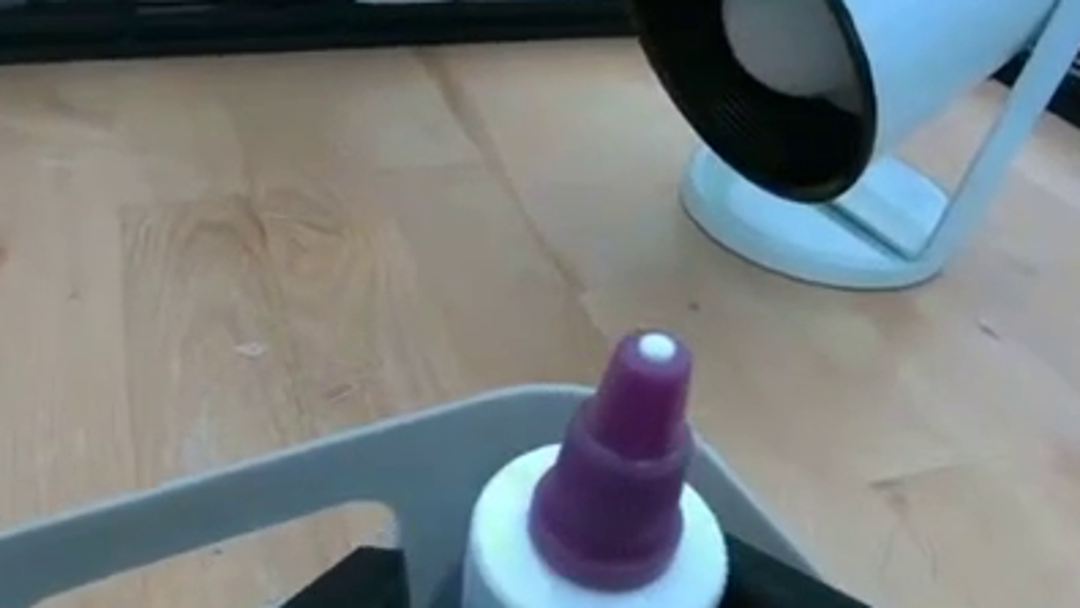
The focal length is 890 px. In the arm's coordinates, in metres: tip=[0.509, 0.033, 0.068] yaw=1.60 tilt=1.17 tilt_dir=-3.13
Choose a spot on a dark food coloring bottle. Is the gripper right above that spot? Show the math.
Dark food coloring bottle: pixel (595, 576)
Going straight down, the gripper lands at: (550, 565)
Error right in the picture ≈ 0.001 m
Error up in the picture ≈ -0.017 m
Picture right, in the arm's axes = (cos(yaw), sin(yaw)) = (cos(1.60), sin(1.60)) = (-0.029, 1.000)
Picture up, in the arm's axes = (-sin(yaw), cos(yaw)) = (-1.000, -0.029)
Move = error right × picture right + error up × picture up = 0.001 × (-0.029, 1.000) + (-0.017) × (-1.000, -0.029) = (0.017, 0.001) m
New position = tip + move = (0.509, 0.033) + (0.017, 0.001) = (0.526, 0.034) m
Length of the move = √(0.017² + 0.001²) = 0.017 m
Lined up (within 0.02 m)? 0.017 < 0.02, so yes
